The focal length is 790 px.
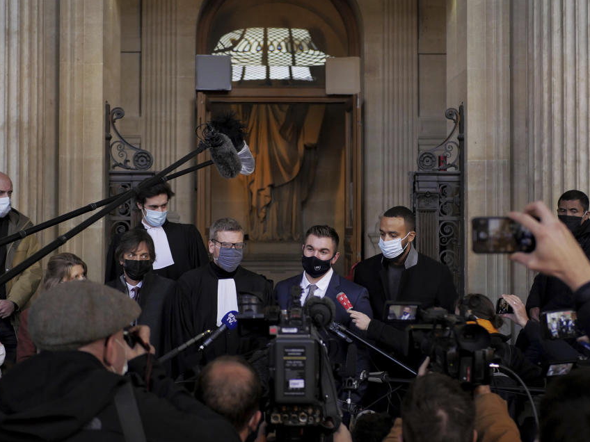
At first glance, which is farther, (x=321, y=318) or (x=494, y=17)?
(x=494, y=17)

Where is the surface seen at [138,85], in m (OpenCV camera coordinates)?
(-2.06, -1.79, 10.33)

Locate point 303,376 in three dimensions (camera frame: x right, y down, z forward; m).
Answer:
(0.03, 0.56, 2.82)

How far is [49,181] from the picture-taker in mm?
7108

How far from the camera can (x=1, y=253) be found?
586cm

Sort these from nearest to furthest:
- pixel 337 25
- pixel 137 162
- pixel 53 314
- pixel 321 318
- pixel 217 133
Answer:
1. pixel 53 314
2. pixel 321 318
3. pixel 217 133
4. pixel 137 162
5. pixel 337 25

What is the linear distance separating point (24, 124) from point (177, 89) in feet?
12.3

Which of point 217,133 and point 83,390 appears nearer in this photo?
point 83,390

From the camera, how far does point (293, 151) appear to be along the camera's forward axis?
1371 centimetres

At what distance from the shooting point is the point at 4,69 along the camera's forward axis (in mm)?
6697

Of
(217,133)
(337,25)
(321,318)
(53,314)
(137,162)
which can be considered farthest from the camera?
(337,25)

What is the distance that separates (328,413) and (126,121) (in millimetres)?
7848

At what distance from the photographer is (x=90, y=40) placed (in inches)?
281

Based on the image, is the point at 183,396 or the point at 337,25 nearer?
the point at 183,396

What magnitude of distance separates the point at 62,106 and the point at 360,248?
448 centimetres

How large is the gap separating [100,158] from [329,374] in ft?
15.0

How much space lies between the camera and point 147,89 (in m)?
10.3

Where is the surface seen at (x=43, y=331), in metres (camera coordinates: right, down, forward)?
(-0.75, 0.33, 2.34)

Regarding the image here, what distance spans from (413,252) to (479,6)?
9.64 feet

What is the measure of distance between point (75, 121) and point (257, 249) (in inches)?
262

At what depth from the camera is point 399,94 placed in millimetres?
10520

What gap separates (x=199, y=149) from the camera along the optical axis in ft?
13.2

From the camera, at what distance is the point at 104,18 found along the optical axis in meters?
7.18
